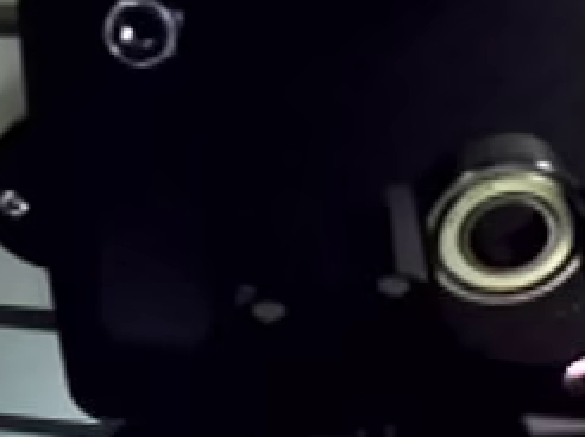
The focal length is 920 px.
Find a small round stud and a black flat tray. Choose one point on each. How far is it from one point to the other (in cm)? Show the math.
Small round stud: at (143, 32), depth: about 21.3 cm
Black flat tray: at (293, 103), depth: about 22.5 cm
Gap across the image: about 3.9 cm
Depth gap = 22.5 - 21.3 = 1.2 cm
Total distance = sqrt(gap across the image^2 + depth gap^2) = sqrt(3.9^2 + 1.2^2) = 4.1 cm
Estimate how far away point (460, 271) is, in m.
0.177
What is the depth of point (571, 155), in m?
0.237
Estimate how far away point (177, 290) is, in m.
0.247
